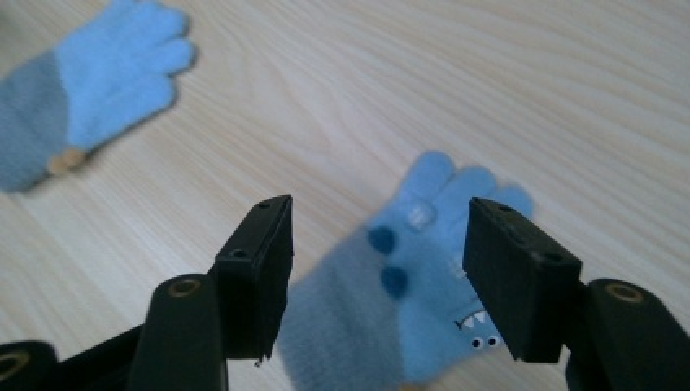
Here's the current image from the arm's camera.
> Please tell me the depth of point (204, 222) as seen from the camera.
185 millimeters
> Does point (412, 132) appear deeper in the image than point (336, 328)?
Yes
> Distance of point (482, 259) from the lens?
92 millimeters
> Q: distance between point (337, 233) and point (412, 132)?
66 millimeters
